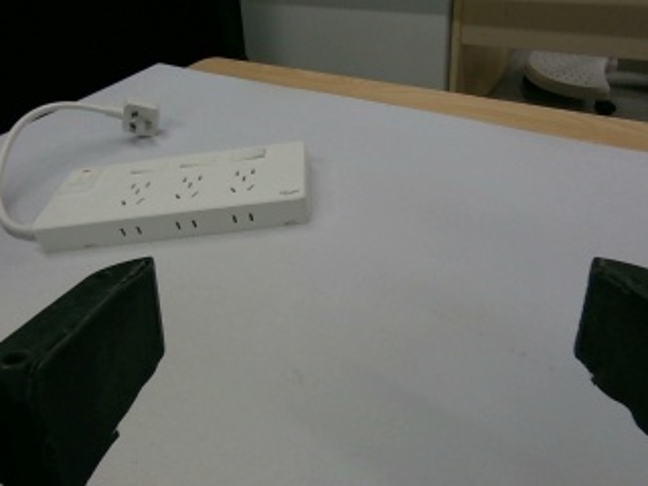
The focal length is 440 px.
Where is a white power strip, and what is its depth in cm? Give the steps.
Pixel: (225, 191)
Edge pixels: (41, 212), (307, 181)
Size in pixels = sqrt((307 - 41)**2 + (212 - 181)**2) = 268 px
Physical size ~ 21.4 cm
Depth = focal length * physical size / size in pixels = 440 * 21.4 / 268 = 35.1 cm
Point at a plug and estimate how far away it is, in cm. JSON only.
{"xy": [138, 112], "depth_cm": 46.3}
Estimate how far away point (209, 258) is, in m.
0.319
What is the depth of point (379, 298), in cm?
27.1
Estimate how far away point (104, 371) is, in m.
0.071
